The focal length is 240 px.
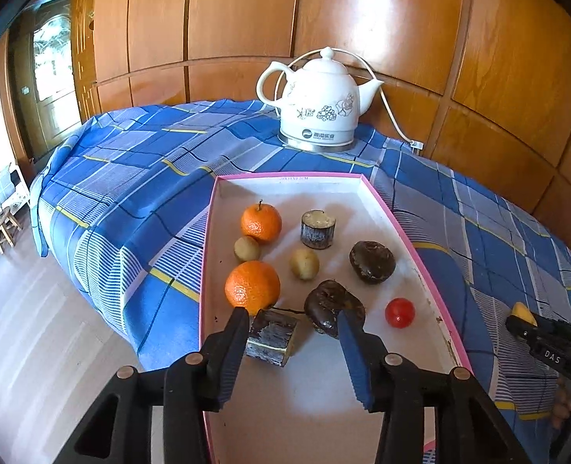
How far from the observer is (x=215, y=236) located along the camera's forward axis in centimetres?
23.1

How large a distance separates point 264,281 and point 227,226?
110 millimetres

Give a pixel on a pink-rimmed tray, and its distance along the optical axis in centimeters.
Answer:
(206, 251), 19.4 centimeters

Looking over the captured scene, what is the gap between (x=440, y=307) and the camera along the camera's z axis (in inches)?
6.44

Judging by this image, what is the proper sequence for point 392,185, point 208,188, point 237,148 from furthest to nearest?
1. point 237,148
2. point 392,185
3. point 208,188

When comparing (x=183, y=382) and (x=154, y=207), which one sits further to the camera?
(x=154, y=207)

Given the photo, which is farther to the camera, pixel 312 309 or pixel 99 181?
pixel 99 181

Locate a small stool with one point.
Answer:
(2,228)

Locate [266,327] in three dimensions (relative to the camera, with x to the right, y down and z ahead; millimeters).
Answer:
(-12, 59, 139)

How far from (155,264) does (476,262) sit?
1.290 ft

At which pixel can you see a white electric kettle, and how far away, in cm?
(319, 103), 36.0 cm

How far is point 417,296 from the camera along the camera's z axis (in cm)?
19.2

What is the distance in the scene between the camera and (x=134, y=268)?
0.197m

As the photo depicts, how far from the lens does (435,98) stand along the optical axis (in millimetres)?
414

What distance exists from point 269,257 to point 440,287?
0.171 metres

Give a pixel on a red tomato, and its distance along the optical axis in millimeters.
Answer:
[400, 312], 164 millimeters

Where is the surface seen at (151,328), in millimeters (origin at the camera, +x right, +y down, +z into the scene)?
(-119, 82, 174)

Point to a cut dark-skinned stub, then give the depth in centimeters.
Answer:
(318,229), 22.3 centimeters

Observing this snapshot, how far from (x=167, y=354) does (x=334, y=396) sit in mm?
136

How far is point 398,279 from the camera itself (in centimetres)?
21.1

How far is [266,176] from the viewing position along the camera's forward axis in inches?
11.21

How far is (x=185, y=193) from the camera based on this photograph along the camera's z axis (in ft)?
0.896
